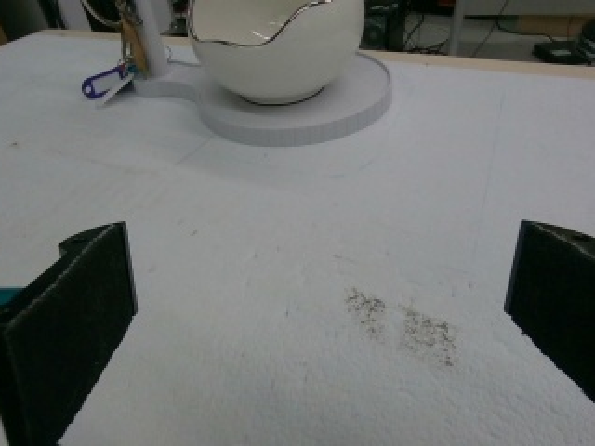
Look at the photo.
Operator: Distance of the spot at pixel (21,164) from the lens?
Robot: 30.9 centimeters
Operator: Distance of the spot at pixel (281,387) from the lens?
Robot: 16.2 centimeters
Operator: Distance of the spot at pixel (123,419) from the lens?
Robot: 15.5 centimeters
